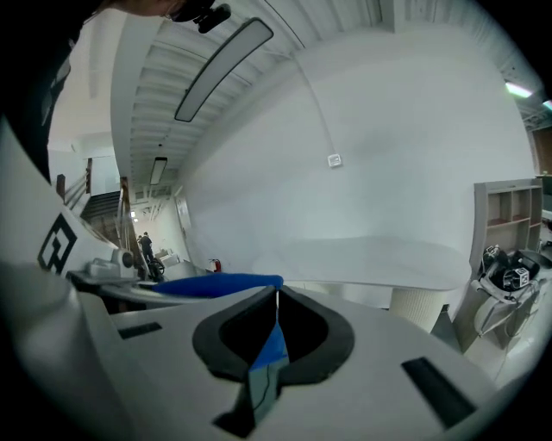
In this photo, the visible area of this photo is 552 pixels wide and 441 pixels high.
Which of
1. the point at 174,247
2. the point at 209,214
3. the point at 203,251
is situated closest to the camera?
the point at 209,214

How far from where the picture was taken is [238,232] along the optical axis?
1663 millimetres

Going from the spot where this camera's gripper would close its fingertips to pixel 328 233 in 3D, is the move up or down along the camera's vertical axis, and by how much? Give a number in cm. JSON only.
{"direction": "down", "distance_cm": 5.2}

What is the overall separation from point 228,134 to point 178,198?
2.492 metres

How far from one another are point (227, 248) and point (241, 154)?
1360mm

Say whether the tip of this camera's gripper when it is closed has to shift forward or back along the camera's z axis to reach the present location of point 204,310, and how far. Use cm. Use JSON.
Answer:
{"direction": "back", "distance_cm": 4.3}

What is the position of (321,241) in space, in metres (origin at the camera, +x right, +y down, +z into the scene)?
(0.367, 0.175, 1.060)

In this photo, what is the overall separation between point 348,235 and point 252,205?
3.314ft

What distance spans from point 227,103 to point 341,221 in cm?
198.6

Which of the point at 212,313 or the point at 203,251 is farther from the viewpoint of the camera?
the point at 203,251

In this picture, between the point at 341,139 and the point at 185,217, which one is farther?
the point at 185,217

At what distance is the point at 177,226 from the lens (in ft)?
11.234

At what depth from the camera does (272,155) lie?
1152mm

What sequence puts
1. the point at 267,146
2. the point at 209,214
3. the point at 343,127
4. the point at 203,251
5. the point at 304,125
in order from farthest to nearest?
the point at 203,251
the point at 209,214
the point at 267,146
the point at 304,125
the point at 343,127

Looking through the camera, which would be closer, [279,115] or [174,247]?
[279,115]

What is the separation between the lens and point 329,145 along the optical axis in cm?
86.2

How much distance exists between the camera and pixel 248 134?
1.258m

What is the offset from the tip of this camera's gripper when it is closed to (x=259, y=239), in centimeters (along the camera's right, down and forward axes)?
(-20.6, 15.5, 136.3)

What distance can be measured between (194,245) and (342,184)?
128.05 inches

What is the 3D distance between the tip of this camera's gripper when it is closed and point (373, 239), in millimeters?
1007

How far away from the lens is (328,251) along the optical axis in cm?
104.0

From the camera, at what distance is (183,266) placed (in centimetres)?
343.8

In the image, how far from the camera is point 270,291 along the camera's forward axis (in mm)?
96

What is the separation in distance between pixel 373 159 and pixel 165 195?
4.991 m

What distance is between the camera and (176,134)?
5.036 feet

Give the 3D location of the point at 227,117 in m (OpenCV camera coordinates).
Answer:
(-0.667, -1.368, 1.389)

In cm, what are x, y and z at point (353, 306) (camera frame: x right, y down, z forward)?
(4.8, 5.5, 6.7)
